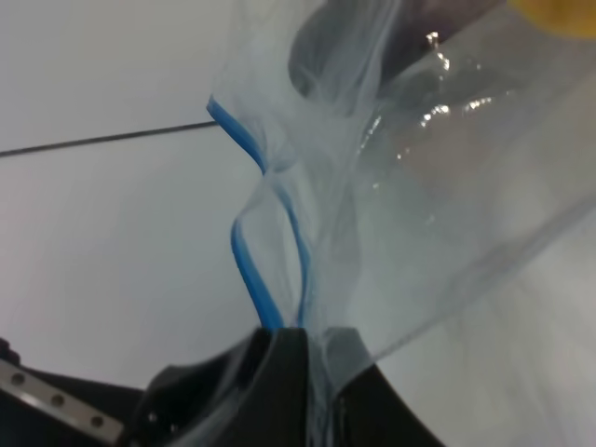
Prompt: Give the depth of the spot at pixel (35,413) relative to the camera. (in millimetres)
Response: Close to 86 millimetres.

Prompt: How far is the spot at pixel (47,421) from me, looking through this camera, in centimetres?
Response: That's 8.8 centimetres.

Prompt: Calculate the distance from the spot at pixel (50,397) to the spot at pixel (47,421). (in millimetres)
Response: Roughly 5 millimetres.

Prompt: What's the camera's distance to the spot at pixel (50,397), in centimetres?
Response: Around 9.2 centimetres.

